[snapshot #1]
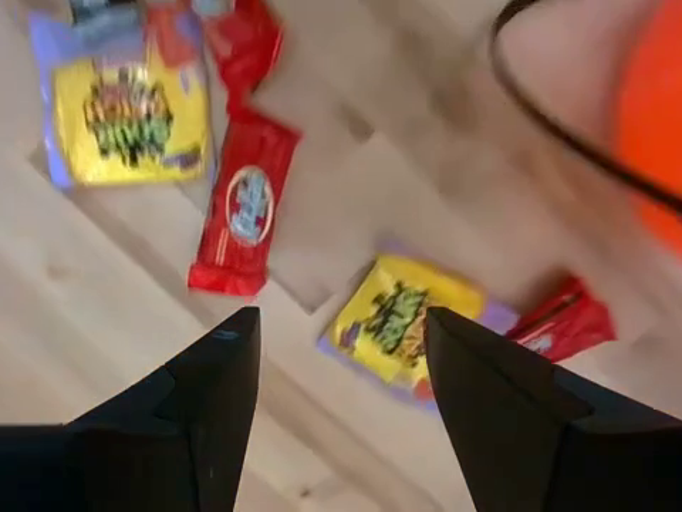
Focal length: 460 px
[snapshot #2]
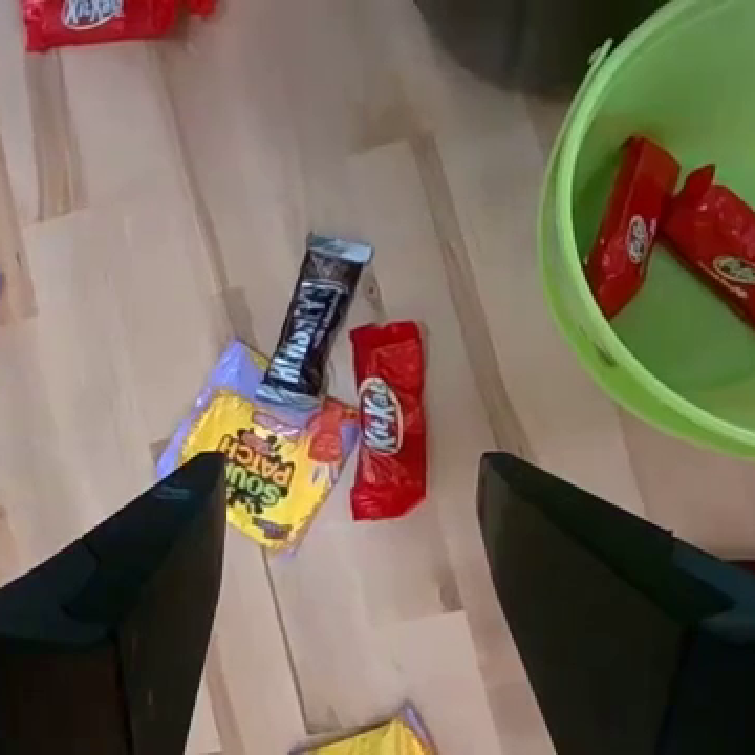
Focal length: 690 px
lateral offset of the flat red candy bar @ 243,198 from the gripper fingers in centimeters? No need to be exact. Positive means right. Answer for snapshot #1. -4
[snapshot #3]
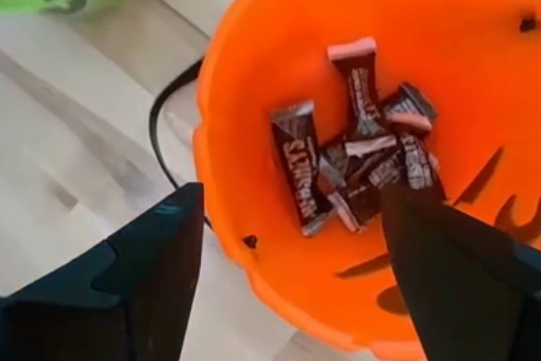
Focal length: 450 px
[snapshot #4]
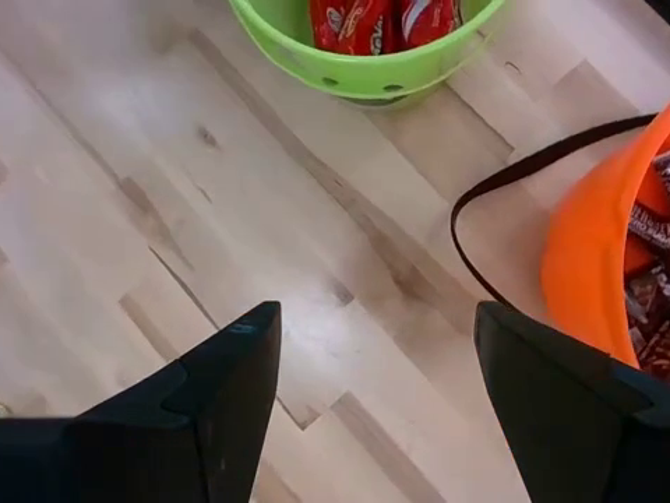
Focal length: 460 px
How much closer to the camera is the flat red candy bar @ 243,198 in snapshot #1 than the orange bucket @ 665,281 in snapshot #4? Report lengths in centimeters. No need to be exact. 6
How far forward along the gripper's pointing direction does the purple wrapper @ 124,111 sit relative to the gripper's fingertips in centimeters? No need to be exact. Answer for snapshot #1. 13
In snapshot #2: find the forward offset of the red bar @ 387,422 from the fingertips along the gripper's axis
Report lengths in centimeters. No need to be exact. 19
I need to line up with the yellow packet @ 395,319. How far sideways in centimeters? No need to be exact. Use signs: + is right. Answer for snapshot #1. 3
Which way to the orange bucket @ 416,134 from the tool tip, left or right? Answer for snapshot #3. right
